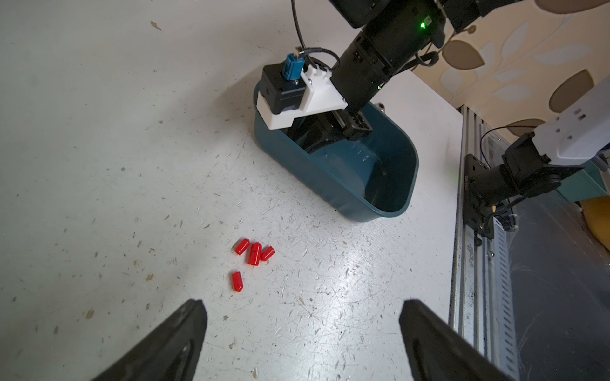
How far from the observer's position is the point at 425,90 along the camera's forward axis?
0.580 m

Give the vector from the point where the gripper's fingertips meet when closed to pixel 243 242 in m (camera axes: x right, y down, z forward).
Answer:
(-0.068, 0.007, 0.143)

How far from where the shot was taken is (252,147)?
299 mm

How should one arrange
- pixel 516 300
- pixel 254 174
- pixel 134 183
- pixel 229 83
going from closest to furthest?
pixel 134 183 < pixel 254 174 < pixel 229 83 < pixel 516 300

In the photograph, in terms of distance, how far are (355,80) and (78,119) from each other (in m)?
0.301

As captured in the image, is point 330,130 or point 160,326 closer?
point 160,326

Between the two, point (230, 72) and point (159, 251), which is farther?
point (230, 72)

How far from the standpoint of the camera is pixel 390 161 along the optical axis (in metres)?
0.366

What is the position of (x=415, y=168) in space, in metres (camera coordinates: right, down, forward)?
(0.164, -0.028, 0.314)

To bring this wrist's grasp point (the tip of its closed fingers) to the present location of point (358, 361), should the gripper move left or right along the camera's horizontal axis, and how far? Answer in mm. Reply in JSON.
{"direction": "right", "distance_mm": 62}

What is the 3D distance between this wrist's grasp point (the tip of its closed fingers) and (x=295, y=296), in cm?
16.2

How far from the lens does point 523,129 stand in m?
0.625

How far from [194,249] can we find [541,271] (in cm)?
64.9

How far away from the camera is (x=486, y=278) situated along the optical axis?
37.0 cm

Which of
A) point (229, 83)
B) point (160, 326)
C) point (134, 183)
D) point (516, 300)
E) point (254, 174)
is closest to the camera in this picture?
point (160, 326)

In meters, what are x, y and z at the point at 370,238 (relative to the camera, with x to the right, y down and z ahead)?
(0.098, 0.069, 0.316)

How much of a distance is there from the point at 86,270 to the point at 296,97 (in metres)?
0.233

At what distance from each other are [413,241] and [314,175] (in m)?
0.202

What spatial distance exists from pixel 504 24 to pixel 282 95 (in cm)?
65.4

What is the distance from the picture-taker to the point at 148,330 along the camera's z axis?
18.6 centimetres

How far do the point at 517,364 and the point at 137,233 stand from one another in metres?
0.539

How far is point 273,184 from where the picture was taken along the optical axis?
289 millimetres

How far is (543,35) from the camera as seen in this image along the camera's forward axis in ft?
1.600

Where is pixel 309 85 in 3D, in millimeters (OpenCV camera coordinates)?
(5, -87, 193)

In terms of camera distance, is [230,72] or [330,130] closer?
[330,130]

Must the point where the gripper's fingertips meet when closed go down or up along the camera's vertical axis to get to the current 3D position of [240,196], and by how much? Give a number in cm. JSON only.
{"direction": "up", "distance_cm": 4.1}

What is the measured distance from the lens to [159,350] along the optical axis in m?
0.067
